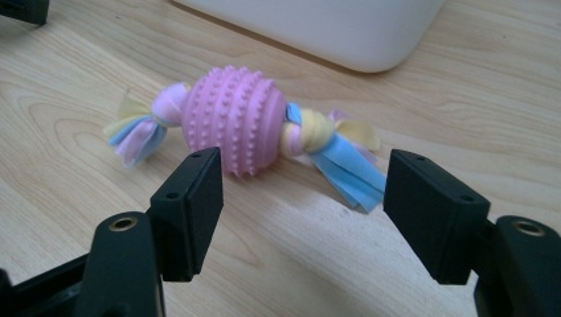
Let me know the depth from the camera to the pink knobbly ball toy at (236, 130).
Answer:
approximately 5.1 inches
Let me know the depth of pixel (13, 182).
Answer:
approximately 6.8 inches
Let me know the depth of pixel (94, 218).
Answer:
approximately 6.3 inches
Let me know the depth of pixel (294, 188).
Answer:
approximately 6.5 inches
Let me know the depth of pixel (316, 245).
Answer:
approximately 5.8 inches
